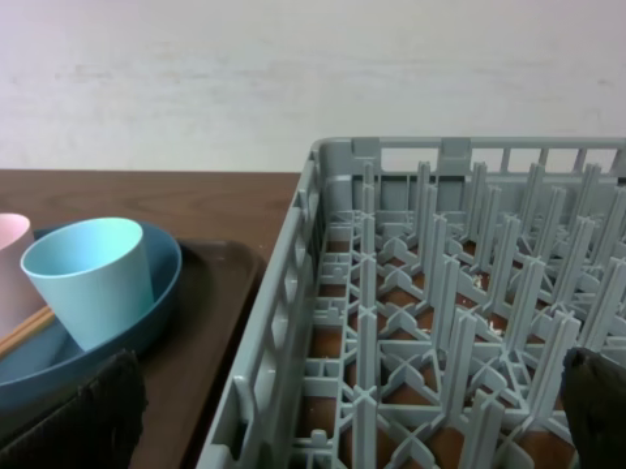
(1) How far should I advance the hand so its fingertips are level with the brown tray located at 185,362?
A: 3.3 inches
B: 14.6 inches
C: 30.5 inches
D: 7.0 inches
Solution: D
(2) Align with the brown tray located at 185,362: left or right?
A: right
B: left
Solution: B
